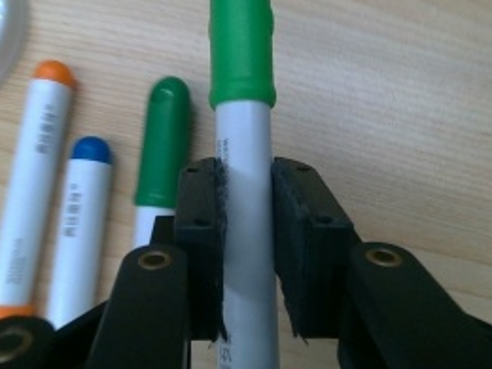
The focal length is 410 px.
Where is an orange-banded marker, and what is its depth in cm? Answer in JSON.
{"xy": [23, 222], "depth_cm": 14.3}
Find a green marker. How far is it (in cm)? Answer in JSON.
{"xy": [165, 139], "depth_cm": 14.1}
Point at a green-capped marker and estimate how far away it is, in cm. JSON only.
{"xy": [241, 25], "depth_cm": 9.6}
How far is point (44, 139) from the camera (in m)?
0.15
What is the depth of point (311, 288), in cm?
7.3
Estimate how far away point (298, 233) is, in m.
0.07
